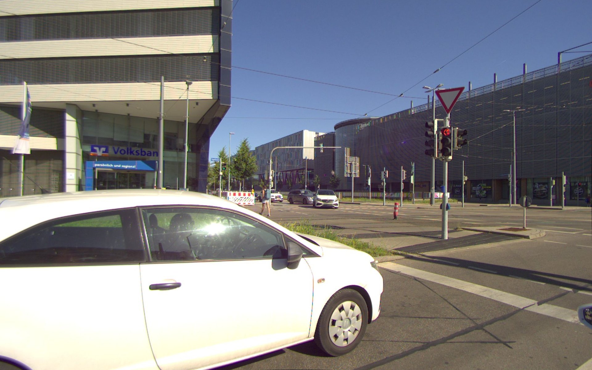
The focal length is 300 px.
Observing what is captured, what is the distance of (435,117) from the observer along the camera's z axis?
9.19 metres

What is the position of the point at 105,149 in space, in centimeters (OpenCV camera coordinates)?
(-1878, -354, 2960)

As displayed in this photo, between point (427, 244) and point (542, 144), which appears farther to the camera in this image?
point (542, 144)

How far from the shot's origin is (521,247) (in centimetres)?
776

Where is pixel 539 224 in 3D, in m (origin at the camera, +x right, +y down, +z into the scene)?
(9.86, 1.48, 12.42)

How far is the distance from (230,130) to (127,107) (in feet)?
45.9

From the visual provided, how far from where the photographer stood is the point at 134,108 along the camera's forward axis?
28.7 metres

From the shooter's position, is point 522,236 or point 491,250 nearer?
point 491,250

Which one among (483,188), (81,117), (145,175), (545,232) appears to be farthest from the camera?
(483,188)

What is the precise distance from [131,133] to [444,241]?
31.7 meters

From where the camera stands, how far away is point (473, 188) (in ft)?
215

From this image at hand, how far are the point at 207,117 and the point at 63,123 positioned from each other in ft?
40.2

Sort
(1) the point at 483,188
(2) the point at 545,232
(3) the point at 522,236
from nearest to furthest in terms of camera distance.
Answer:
(3) the point at 522,236 → (2) the point at 545,232 → (1) the point at 483,188

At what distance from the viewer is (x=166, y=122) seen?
107 ft

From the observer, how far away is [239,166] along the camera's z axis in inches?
1410

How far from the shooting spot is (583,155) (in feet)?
161

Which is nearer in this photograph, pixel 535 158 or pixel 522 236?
pixel 522 236

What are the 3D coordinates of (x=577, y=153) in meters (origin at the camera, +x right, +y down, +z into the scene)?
(45.92, -5.30, 49.82)

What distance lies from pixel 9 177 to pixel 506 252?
39.8 m

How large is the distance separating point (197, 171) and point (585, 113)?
60293mm

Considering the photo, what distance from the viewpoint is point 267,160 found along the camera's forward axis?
2795 centimetres

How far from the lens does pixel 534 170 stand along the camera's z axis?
181 feet

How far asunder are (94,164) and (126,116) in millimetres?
6143
